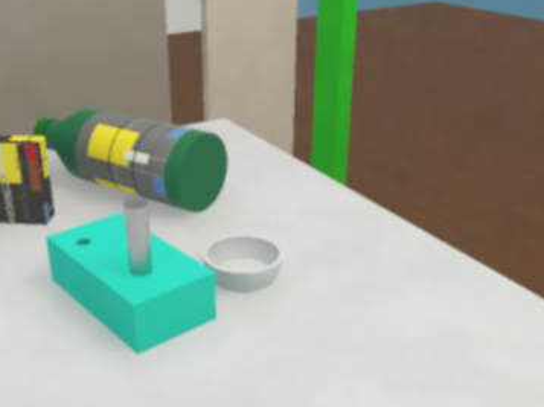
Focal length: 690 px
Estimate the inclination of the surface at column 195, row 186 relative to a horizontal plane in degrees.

90

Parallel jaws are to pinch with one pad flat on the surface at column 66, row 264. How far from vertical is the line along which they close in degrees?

89

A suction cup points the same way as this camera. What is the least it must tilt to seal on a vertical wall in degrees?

24

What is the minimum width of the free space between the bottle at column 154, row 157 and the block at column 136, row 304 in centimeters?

6.2

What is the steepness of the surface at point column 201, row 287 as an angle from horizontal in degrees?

89

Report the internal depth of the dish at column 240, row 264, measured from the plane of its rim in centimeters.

1.6

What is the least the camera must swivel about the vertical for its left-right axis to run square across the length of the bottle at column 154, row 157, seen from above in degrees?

58

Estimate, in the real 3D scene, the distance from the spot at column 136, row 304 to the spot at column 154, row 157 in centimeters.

19.2

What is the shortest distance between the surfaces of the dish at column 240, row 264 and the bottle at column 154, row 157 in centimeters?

6.9

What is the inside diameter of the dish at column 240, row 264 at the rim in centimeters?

5.0

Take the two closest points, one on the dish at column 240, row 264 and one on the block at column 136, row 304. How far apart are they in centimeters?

2.0

